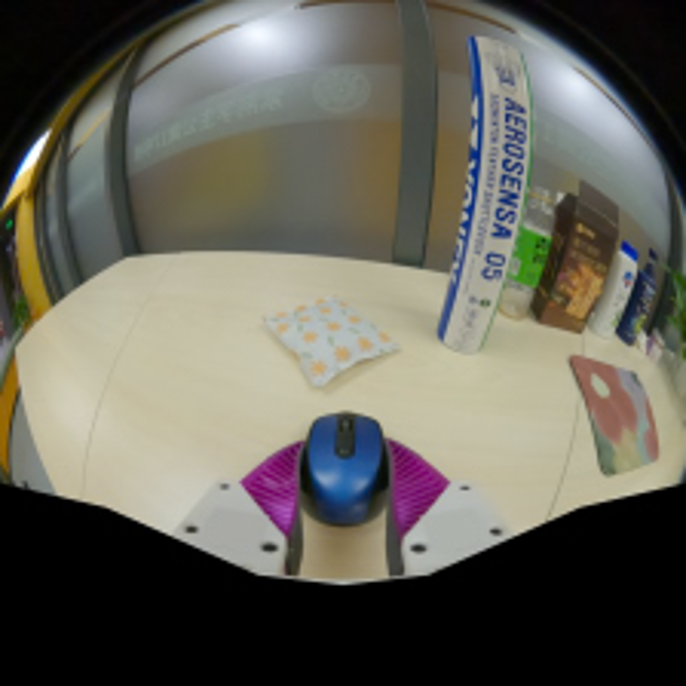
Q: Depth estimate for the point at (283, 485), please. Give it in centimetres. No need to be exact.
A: Maybe 10 centimeters.
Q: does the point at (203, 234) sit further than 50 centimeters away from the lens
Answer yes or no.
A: yes
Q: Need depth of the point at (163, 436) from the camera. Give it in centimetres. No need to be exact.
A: 20 centimeters or so.
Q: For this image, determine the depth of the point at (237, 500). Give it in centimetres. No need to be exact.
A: I'd say 9 centimeters.
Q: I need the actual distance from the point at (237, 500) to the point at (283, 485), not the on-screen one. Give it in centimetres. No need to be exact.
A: Around 2 centimeters.
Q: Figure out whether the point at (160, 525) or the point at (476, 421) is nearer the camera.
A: Going with the point at (160, 525).
